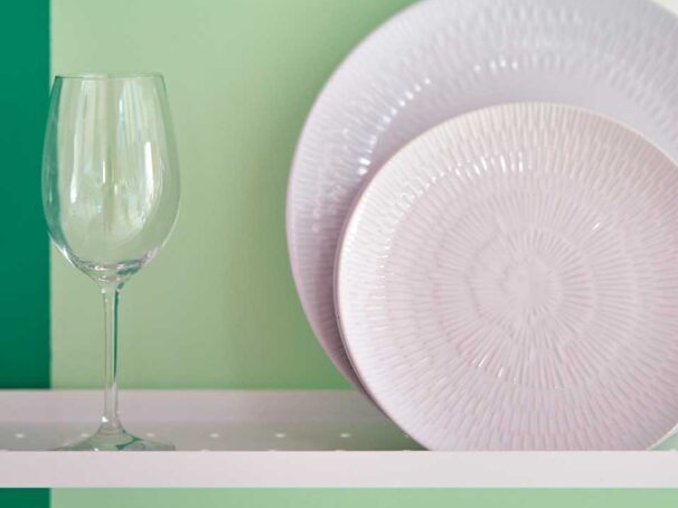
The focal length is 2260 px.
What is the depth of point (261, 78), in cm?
143.4
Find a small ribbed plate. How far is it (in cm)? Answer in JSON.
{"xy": [534, 284], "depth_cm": 134.6}
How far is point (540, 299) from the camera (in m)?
1.344
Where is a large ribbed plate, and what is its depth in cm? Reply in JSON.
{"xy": [559, 69], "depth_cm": 139.5}
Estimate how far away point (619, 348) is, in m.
1.334
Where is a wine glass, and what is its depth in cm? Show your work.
Position in the image: (110, 201)
Opposite edges: (105, 74), (113, 449)
Size in pixels = sqrt((113 - 105)^2 + (449 - 74)^2) = 375 px
Physical size ≈ 21.3 cm
Depth = focal length * physical size / size in pixels = 2260 * 21.3 / 375 = 128.4 cm
